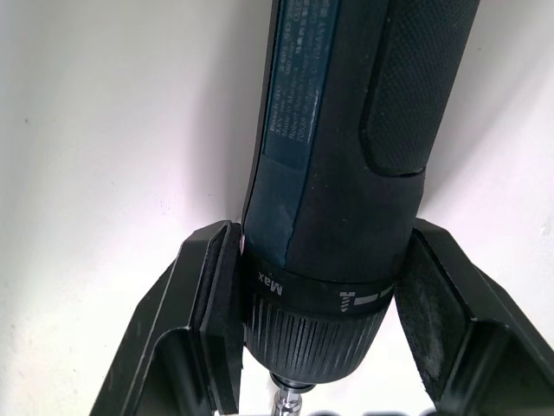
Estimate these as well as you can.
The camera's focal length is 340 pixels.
Let me know how far beyond pixel column 298, row 117 pixel column 99, row 218 sits along the viewing direction.
1.8in
Need to know the nearer one: pixel column 493, row 342 or pixel column 201, row 91.
pixel column 493, row 342
Which is closer to the camera if you compare pixel column 492, row 320 and pixel column 110, row 88?
pixel column 492, row 320
distance camera pixel column 375, row 173
2.5in
Estimate the distance that separates pixel column 110, row 88 and pixel column 493, row 342.
4.2in
Work out how far pixel column 99, row 218 is from pixel column 375, row 173.
3.6in
